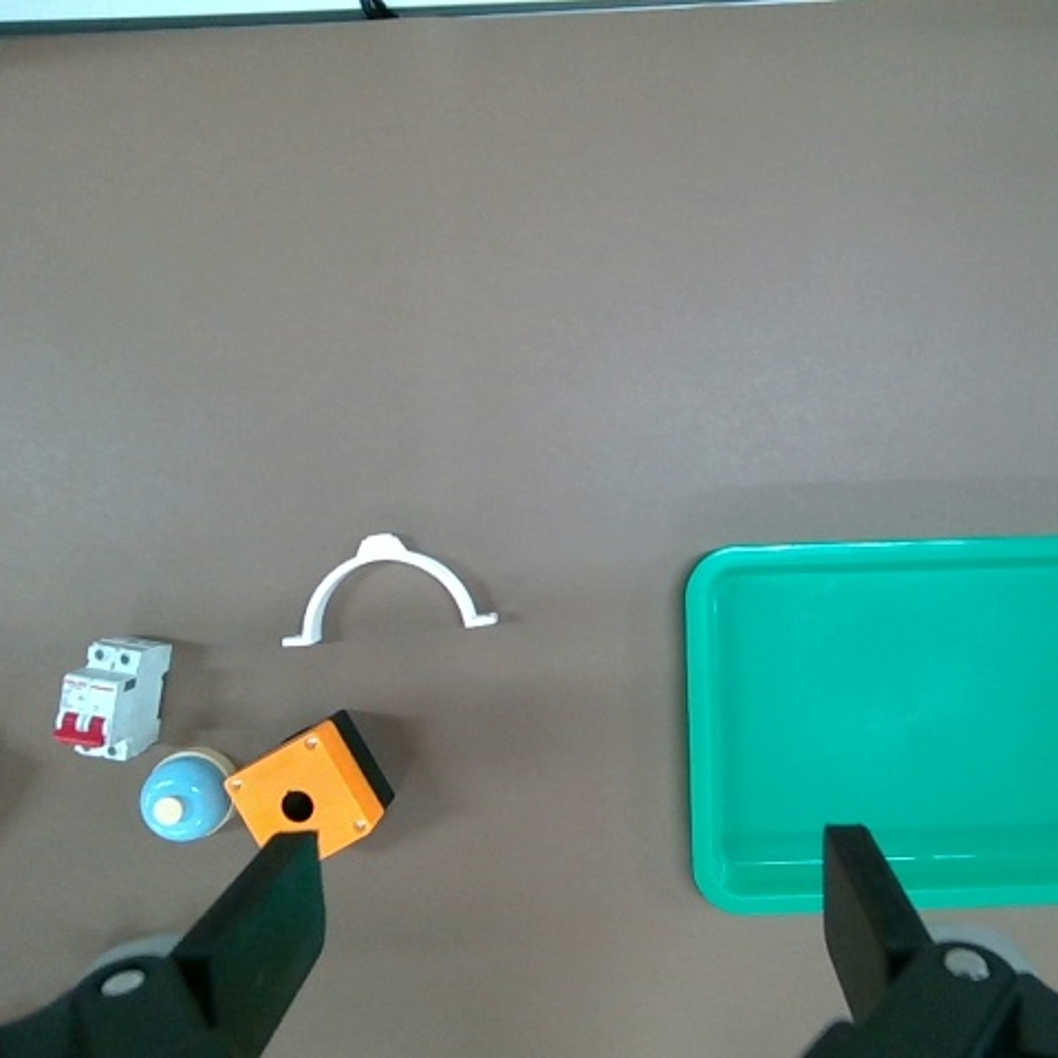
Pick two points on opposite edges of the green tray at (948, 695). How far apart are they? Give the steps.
Physical size ~ 26.1 cm
Edge pixels: (919, 540), (929, 906)
Size in the image = sqrt((929 - 919)**2 + (906 - 540)**2) = 366 px
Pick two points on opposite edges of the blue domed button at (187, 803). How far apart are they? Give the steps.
Physical size ~ 6.2 cm
Edge pixels: (187, 750), (187, 840)
Size in the image = 840 - 750 = 90 px
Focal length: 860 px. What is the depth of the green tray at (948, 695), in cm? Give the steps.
Depth = focal length * physical size / size in the image = 860 * 26.1 / 366 = 61.3 cm
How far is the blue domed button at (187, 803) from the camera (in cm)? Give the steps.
Depth = focal length * physical size / size in the image = 860 * 6.2 / 90 = 59.2 cm
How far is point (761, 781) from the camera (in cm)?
62.2
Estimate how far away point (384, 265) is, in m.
0.60
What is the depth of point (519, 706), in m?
0.62
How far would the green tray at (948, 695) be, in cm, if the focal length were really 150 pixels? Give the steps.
Depth = focal length * physical size / size in the image = 150 * 26.1 / 366 = 10.7 cm
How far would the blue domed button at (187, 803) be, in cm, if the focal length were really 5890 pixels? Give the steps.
Depth = focal length * physical size / size in the image = 5890 * 6.2 / 90 = 405.8 cm
